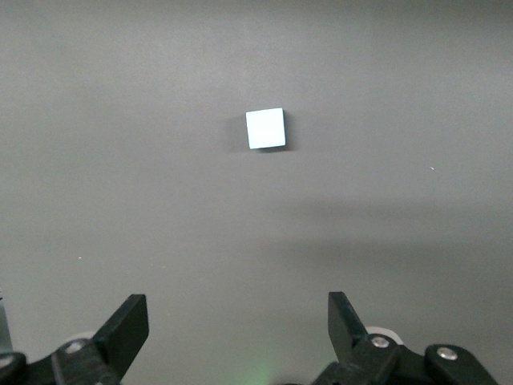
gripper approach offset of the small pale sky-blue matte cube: 38 cm.
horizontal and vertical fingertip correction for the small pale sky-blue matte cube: Right: 2 cm, up: 15 cm.
